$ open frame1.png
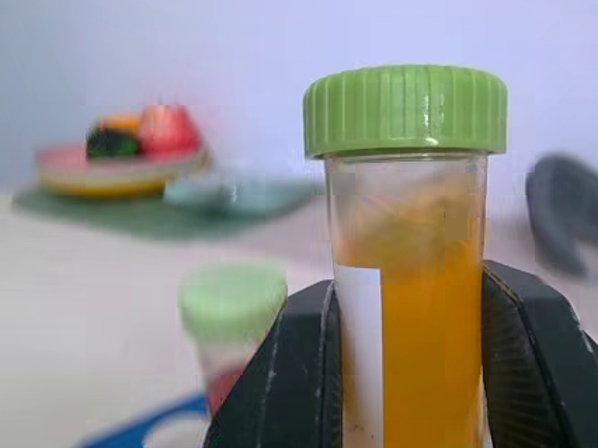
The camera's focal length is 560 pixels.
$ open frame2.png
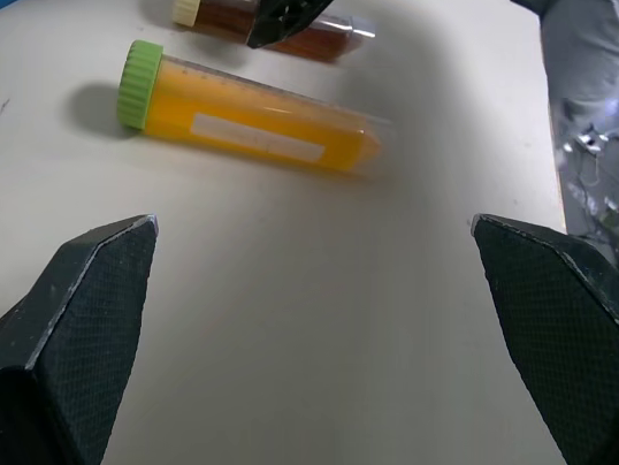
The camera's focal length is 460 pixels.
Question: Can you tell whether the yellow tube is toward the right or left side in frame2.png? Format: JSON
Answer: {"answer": "left"}

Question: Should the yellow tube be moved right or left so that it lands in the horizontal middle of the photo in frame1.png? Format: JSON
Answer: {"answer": "left"}

